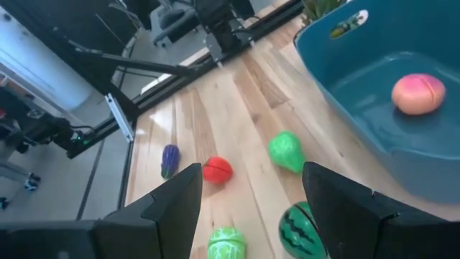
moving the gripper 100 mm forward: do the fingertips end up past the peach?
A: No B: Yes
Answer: A
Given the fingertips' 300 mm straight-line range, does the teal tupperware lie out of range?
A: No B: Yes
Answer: B
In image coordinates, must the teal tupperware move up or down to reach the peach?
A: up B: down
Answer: B
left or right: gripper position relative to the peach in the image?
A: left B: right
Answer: A
